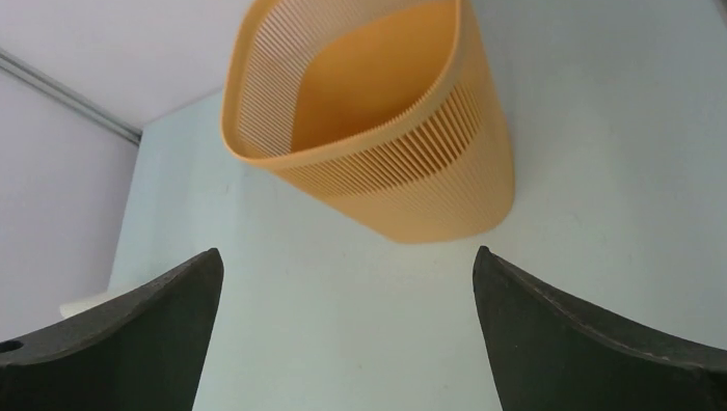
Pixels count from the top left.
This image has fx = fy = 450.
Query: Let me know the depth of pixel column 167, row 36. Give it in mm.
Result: Roughly 855 mm.
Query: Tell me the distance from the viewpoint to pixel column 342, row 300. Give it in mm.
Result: Roughly 641 mm.
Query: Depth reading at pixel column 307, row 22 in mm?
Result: Roughly 520 mm.
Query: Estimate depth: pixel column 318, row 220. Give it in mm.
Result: Roughly 718 mm.
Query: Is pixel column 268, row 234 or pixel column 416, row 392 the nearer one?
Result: Pixel column 416, row 392.
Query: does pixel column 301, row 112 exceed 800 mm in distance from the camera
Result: No.
